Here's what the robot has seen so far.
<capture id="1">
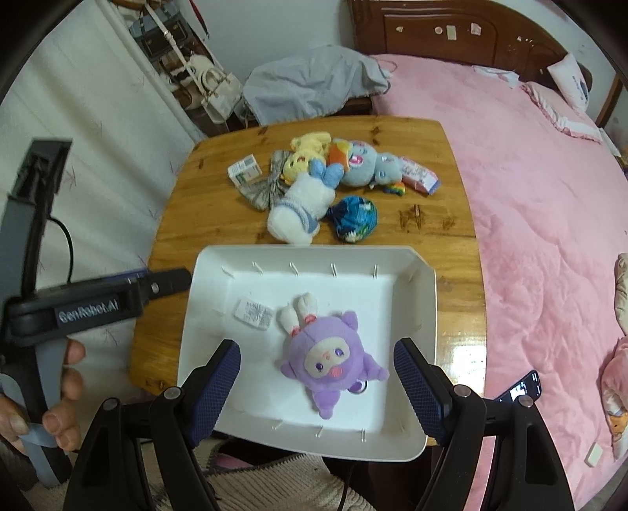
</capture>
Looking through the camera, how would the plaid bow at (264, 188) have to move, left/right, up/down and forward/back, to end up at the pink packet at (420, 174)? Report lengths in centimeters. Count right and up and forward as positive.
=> (27.0, 2.0, -3.9)
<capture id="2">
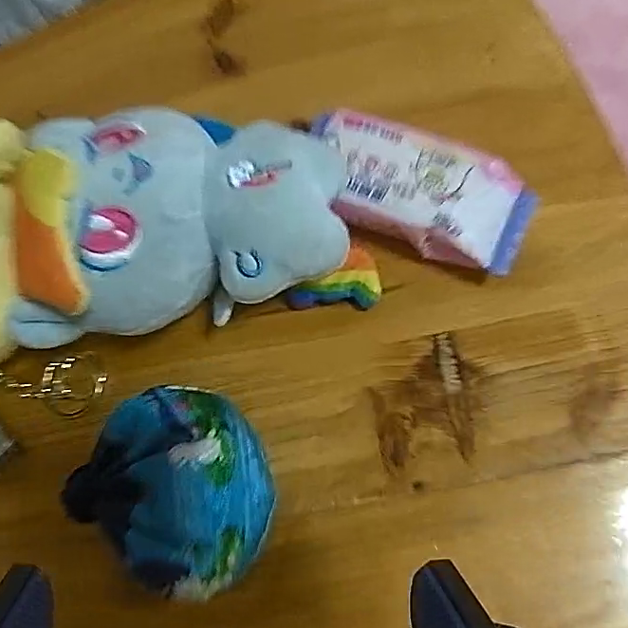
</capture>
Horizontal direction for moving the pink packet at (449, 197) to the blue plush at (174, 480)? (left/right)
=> left
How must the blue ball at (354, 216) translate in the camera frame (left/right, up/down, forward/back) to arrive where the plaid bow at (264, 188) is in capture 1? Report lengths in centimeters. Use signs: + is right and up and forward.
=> (-14.9, 6.3, 5.1)
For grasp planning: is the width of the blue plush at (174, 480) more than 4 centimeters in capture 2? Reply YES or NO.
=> YES
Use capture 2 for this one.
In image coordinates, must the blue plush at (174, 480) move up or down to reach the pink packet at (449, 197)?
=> up
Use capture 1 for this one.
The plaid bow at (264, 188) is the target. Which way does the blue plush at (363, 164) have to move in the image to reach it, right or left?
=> left
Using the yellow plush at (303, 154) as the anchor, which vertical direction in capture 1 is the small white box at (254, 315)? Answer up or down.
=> down
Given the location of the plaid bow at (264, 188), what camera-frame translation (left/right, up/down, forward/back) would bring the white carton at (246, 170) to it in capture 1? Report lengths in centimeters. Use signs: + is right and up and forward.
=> (3.6, -3.7, 0.2)
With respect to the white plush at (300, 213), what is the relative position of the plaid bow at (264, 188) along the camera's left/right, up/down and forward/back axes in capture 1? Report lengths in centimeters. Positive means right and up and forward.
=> (-6.9, 6.0, 5.8)
